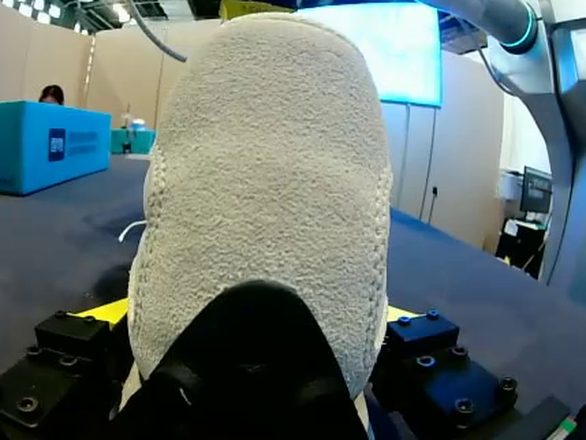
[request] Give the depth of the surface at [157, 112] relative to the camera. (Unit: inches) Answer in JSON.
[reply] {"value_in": 82.9}
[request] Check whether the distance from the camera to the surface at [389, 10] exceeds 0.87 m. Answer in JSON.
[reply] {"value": true}
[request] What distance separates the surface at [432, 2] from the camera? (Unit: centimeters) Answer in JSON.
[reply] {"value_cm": 33.0}
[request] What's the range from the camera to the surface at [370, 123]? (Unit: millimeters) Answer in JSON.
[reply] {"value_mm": 58}
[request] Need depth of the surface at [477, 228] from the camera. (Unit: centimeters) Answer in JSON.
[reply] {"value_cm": 246.2}
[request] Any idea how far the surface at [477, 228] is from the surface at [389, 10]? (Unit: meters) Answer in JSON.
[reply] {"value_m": 2.135}
